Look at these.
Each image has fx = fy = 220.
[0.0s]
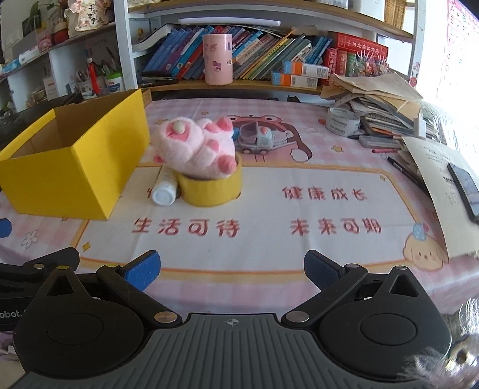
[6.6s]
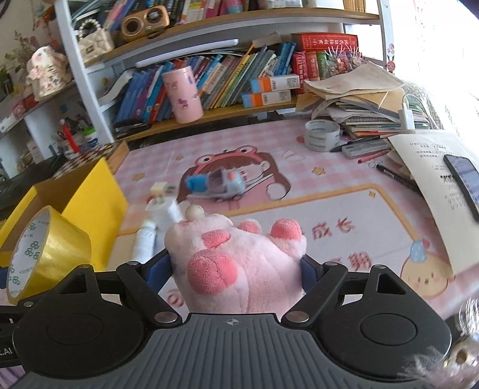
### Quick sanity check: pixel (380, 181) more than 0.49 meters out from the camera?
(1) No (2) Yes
1

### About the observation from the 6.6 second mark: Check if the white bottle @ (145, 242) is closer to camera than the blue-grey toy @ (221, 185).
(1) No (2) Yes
2

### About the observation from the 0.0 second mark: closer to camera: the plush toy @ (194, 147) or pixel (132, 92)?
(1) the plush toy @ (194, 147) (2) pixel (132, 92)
1

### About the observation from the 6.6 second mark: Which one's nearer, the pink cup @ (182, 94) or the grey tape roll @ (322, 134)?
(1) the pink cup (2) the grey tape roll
2

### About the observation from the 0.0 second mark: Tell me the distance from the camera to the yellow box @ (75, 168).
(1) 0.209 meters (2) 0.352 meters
1

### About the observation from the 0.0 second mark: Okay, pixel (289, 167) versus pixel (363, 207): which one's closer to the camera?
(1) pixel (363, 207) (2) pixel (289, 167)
1

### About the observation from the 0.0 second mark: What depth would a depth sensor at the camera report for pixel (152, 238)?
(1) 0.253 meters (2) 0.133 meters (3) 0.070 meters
1

